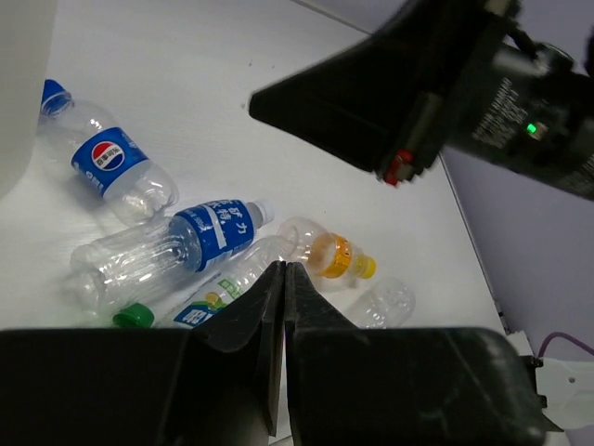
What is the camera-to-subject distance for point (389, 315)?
1.470 feet

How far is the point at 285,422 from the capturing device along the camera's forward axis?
0.378m

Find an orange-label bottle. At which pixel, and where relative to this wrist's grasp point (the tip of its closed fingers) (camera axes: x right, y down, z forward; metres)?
(329,255), offset (0.042, 0.017, 0.290)

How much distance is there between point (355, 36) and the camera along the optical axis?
0.785m

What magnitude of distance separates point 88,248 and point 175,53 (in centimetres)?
29.9

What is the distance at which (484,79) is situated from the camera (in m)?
0.165

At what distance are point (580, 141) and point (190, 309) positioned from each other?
0.943 ft

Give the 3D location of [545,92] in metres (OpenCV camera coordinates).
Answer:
(0.114, -0.063, 0.167)

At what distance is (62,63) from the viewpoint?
38.3cm

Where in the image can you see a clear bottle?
[385,302]

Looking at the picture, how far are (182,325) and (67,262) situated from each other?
12.3 centimetres

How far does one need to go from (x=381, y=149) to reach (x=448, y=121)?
37 millimetres

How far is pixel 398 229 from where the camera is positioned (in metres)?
0.618

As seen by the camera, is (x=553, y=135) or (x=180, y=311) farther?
(x=180, y=311)

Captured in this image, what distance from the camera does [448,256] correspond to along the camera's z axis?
26.70 inches

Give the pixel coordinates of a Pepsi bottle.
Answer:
[107, 158]

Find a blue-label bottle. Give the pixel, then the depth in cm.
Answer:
[172,243], 37.0 cm

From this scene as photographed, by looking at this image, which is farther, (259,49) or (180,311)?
(259,49)

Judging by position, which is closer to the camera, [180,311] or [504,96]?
[504,96]

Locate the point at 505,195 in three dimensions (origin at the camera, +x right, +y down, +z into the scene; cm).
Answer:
(42.7, -6.8, 74.7)

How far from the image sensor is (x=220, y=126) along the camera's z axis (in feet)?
1.560
